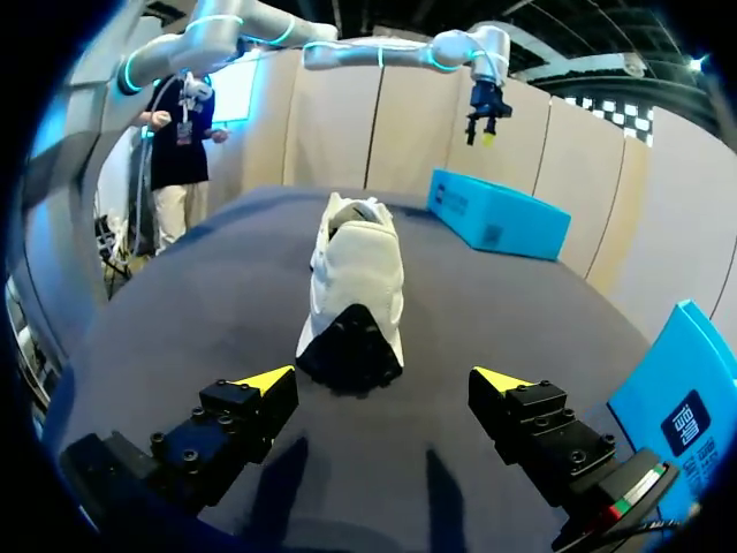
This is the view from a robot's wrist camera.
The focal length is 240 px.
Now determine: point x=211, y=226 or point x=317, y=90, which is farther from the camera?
point x=317, y=90
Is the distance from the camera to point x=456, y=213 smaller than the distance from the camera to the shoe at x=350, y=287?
no
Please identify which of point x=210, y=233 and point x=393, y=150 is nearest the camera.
point x=210, y=233
